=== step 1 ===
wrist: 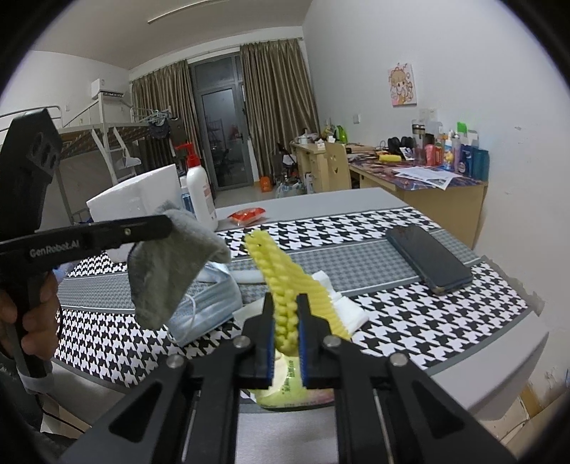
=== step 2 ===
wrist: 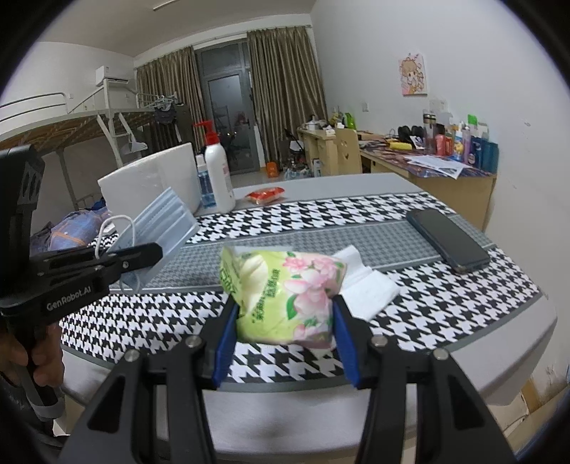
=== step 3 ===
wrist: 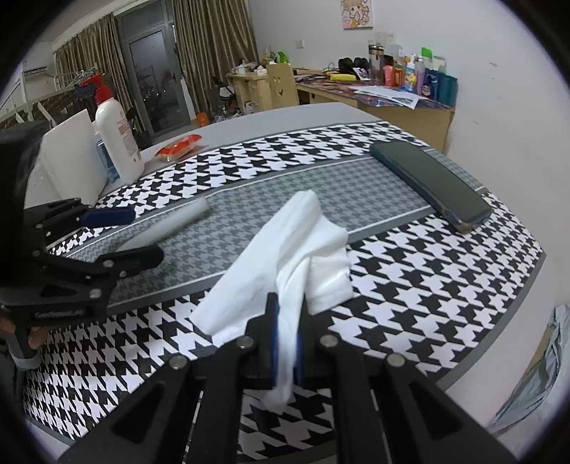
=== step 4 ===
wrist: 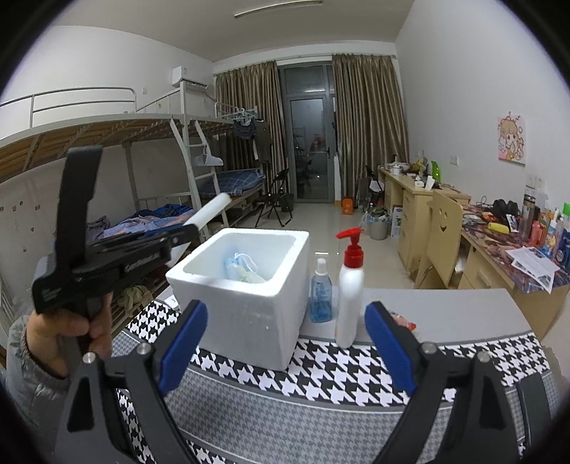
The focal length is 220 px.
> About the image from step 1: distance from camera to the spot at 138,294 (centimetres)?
13.7
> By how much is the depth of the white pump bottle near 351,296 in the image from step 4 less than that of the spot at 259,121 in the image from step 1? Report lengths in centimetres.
302.5
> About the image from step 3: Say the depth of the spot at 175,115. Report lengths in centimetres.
293.5
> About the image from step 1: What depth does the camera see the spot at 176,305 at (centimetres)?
16.1
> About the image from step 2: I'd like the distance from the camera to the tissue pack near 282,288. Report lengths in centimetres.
9.9
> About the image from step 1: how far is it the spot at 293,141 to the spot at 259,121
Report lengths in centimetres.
74.0
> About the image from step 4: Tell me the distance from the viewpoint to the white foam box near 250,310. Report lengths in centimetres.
24.6
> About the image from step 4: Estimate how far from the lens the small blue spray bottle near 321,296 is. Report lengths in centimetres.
37.1
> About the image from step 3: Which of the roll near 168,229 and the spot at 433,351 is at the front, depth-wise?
spot at 433,351
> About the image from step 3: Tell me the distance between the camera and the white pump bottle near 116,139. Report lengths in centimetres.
22.0
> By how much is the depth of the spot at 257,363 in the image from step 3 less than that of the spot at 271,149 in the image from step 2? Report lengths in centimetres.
350.4
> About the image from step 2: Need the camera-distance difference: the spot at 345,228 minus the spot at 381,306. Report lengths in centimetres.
14.5
